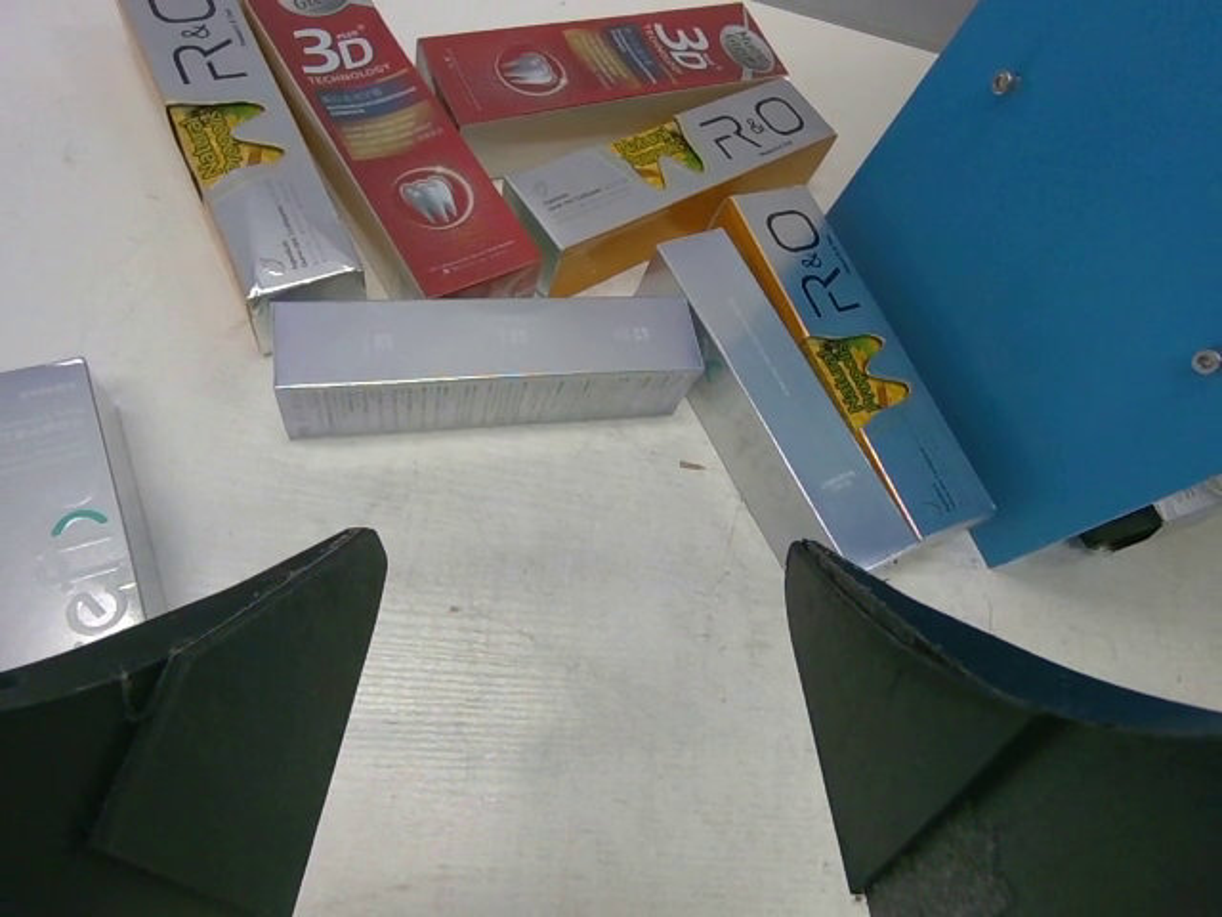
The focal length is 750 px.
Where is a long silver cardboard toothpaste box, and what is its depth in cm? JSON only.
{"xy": [422, 363], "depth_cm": 28.3}
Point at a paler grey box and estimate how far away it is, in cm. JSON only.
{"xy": [291, 249], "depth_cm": 29.1}
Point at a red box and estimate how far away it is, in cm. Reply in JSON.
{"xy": [531, 94], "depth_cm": 35.9}
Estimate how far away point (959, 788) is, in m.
0.077
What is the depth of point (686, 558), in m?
0.323
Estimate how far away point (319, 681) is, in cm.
11.9
